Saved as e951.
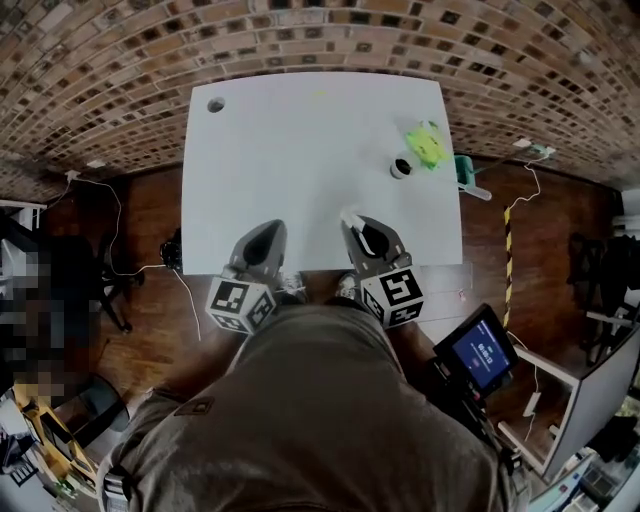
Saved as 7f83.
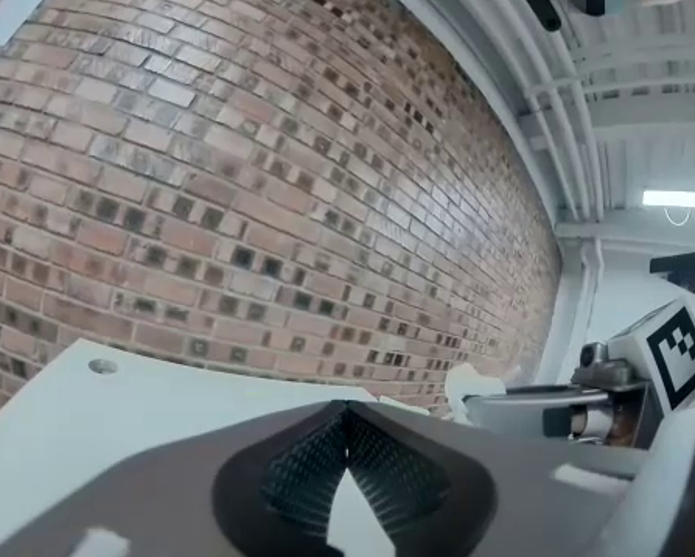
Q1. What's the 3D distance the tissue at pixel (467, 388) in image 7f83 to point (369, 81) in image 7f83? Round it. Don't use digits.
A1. thirty-six inches

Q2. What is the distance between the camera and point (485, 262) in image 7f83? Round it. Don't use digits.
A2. forty-six inches

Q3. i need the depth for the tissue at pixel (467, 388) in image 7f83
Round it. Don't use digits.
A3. six inches

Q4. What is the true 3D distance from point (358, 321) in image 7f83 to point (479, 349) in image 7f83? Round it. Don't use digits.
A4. thirty-seven inches

